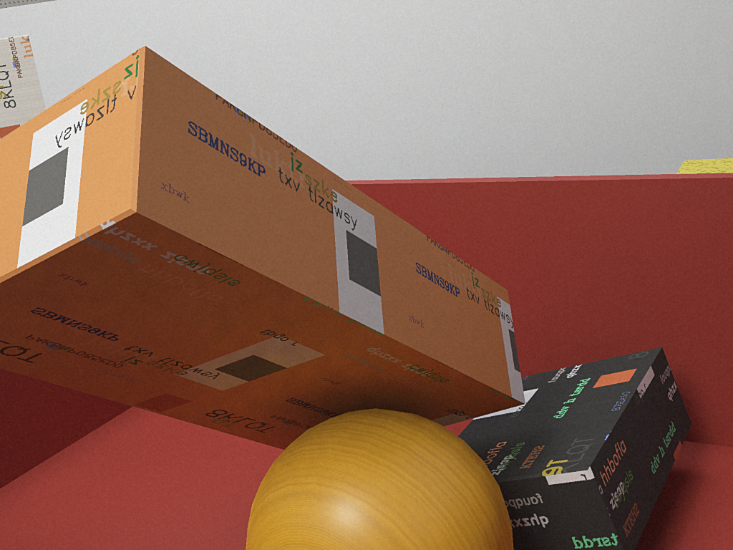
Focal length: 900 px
Give the depth of the point at 518,448 relative to the camera.
Options: 14.7 cm | 31.9 cm | 6.8 cm
31.9 cm
What distance is the box located at 228,271 from the camera at?
Options: 117.8 cm | 20.1 cm | 65.3 cm | 36.3 cm
20.1 cm
Would you say the point at 562,374 is behind the point at 586,124, depth-wise, from the camera's view?
Options: No | Yes
No
